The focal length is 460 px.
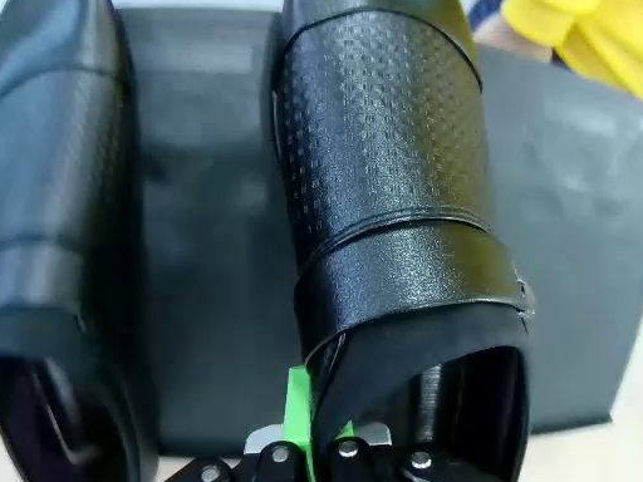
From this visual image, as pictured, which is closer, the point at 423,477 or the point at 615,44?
the point at 423,477

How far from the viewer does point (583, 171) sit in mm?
257

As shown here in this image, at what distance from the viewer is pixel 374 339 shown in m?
0.11

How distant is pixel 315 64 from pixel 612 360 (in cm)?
31.9

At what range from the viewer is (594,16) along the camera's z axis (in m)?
0.37

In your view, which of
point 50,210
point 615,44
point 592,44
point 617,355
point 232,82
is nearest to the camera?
point 50,210

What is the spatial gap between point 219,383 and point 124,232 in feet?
0.36

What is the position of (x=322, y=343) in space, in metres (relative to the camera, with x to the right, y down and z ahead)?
(0.000, 0.026, 0.114)

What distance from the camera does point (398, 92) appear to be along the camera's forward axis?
0.13m

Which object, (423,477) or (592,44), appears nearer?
(423,477)

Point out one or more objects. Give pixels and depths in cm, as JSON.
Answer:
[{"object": "resting shoe", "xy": [43, 214], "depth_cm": 14.6}, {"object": "tray", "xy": [214, 275], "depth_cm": 23.1}, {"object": "held shoe", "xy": [388, 188], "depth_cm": 11.8}]

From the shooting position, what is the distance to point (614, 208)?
0.27 metres

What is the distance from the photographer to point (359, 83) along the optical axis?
0.13m

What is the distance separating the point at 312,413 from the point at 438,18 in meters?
0.13

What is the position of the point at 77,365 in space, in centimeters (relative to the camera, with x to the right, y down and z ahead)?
(-8.2, 4.1, 13.4)

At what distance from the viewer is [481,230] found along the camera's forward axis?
118 millimetres

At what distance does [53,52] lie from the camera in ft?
0.54

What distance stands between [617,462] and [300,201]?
0.49m
